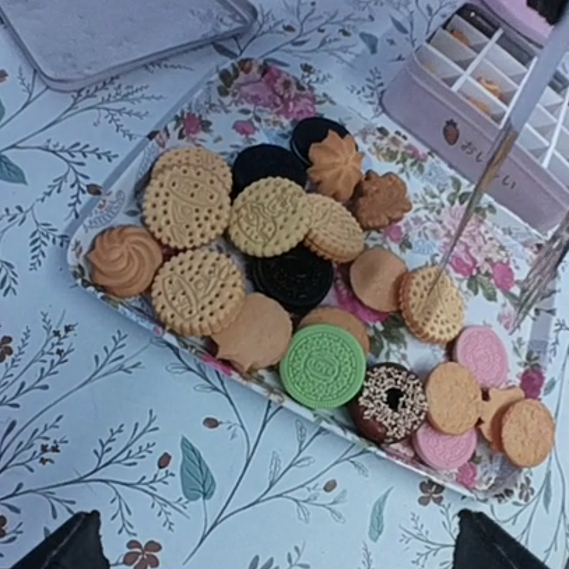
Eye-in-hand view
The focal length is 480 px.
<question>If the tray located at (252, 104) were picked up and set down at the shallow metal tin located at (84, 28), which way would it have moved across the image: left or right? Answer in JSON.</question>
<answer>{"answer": "left"}</answer>
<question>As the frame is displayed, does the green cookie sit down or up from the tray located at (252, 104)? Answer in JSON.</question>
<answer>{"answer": "down"}</answer>
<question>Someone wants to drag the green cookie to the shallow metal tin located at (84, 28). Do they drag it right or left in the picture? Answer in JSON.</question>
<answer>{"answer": "left"}</answer>
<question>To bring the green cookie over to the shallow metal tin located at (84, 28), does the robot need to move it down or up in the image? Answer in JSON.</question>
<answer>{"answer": "up"}</answer>
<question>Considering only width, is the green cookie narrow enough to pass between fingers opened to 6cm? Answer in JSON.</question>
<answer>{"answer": true}</answer>
